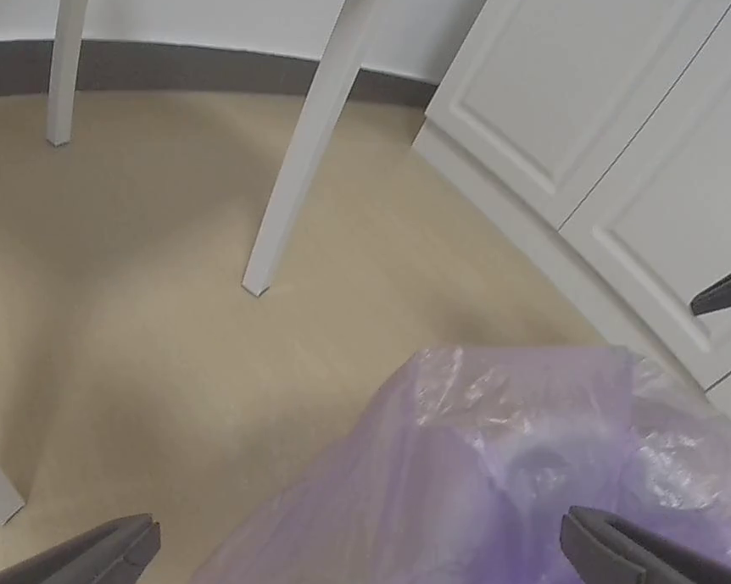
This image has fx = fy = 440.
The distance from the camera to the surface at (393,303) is 0.589 m.
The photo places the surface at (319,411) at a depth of 0.424 m.
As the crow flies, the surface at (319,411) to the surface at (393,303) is 0.211 m.
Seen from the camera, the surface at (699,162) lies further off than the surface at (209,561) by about 0.306 m.
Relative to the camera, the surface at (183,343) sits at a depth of 0.409 m.
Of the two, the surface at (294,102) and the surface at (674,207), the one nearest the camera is the surface at (674,207).
